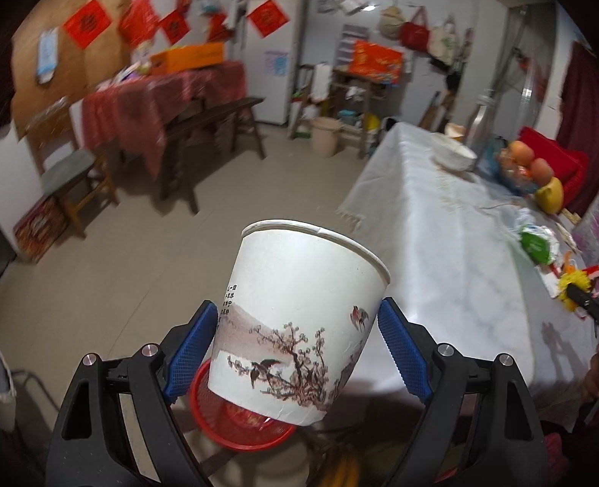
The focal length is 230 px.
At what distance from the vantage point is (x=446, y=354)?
6.8cm

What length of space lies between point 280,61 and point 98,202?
6.510ft

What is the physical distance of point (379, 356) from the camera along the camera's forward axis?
0.606 feet

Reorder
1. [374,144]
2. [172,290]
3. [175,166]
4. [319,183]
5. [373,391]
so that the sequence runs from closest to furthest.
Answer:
[373,391] → [172,290] → [175,166] → [319,183] → [374,144]

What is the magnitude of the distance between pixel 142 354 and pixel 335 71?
2198mm

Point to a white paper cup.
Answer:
(298, 322)

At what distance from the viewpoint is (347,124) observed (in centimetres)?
196.1

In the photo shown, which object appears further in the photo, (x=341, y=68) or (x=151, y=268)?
(x=341, y=68)

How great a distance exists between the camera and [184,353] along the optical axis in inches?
2.84

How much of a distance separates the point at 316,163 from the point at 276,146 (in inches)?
16.37

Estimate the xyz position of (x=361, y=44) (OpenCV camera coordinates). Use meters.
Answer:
(0.521, -1.642, 1.367)

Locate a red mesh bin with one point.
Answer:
(241,423)

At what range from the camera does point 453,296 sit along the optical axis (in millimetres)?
205

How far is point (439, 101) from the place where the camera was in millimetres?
1717

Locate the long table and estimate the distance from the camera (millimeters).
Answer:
[443, 239], 264 millimeters

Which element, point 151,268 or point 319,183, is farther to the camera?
point 319,183

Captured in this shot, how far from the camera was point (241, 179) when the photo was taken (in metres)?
1.523

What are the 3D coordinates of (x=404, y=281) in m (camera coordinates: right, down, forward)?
(0.107, 0.039, 0.222)

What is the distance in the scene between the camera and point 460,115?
1.598m

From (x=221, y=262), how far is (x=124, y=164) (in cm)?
128.3
